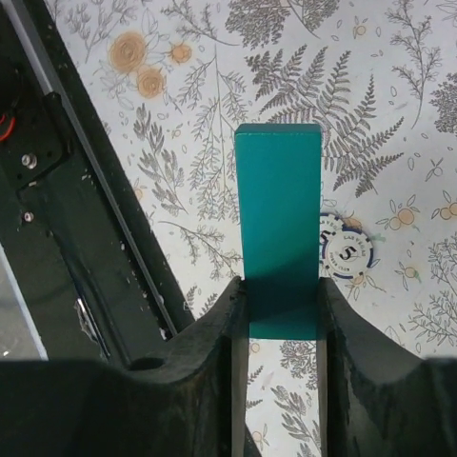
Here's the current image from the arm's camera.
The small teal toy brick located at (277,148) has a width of 0.024 m.
